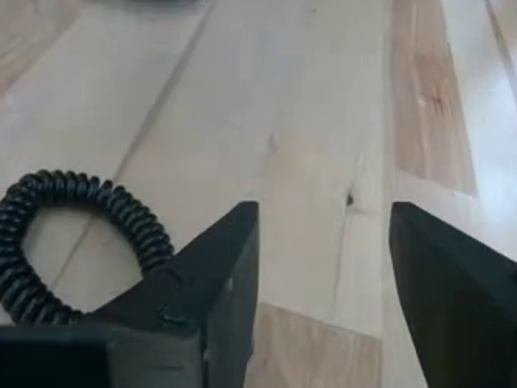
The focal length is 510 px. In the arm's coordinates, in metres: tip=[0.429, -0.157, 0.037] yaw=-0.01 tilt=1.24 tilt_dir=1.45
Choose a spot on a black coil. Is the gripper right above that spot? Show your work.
Black coil: pixel (47, 188)
Going straight down, the gripper lands at: (268, 333)
Error right in the image ≈ -0.067 m
Error up in the image ≈ 0.028 m
Image right, in the arm's axes = (cos(yaw), sin(yaw)) = (cos(-0.01), sin(-0.01)) = (1.000, -0.010)
Image up, in the arm's axes = (-sin(yaw), cos(yaw)) = (0.010, 1.000)
Move = error right × image right + error up × image up = -0.067 × (1.000, -0.010) + 0.028 × (0.010, 1.000) = (-0.067, 0.029) m
Target = tip + move = (0.429, -0.157) + (-0.067, 0.029) = (0.362, -0.128) m
Length of the move = √((-0.067)² + 0.029²) = 0.073 m
Lined up (within 0.02 m)? 0.073 ≥ 0.02, so no
